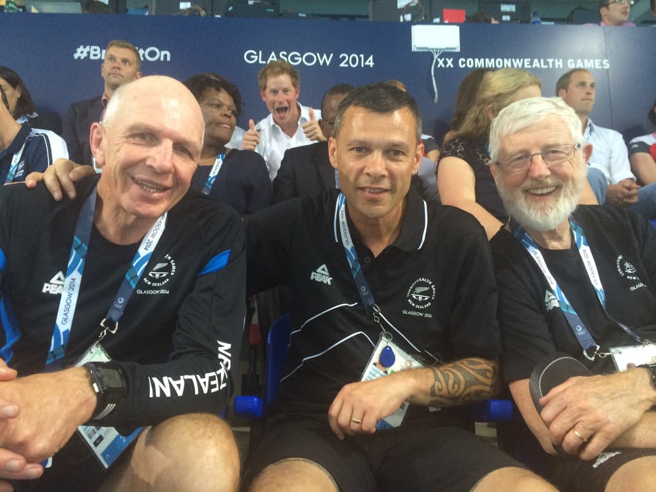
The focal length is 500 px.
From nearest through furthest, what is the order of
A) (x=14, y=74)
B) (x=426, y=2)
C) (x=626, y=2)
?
(x=14, y=74)
(x=626, y=2)
(x=426, y=2)

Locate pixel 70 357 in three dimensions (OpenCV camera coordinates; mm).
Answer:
(-682, 294, 1311)

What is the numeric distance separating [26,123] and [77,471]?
2.79 metres

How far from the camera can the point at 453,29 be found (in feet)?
14.5

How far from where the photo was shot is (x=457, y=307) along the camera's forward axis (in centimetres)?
154

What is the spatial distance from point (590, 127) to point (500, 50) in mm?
1048

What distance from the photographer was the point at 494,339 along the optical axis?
1500 millimetres

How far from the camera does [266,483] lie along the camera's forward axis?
3.83 ft

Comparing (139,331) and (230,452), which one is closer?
(230,452)

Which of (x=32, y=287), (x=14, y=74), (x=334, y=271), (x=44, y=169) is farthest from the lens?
(x=14, y=74)

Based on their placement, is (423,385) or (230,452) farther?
(423,385)

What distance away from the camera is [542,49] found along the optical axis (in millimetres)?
4508

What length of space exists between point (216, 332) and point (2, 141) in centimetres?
212

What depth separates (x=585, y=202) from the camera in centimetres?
235

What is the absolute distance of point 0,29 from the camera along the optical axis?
14.1ft

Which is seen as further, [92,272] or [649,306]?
[649,306]

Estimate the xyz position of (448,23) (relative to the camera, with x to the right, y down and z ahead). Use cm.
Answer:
(109, -201, 447)

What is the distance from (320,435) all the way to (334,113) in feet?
8.40

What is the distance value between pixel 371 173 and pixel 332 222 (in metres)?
0.22

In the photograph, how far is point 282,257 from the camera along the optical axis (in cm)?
168

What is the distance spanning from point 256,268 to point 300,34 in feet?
11.0

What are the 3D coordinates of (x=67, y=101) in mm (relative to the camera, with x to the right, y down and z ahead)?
(-2232, -1238, 4246)

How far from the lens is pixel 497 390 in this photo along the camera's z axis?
150 centimetres
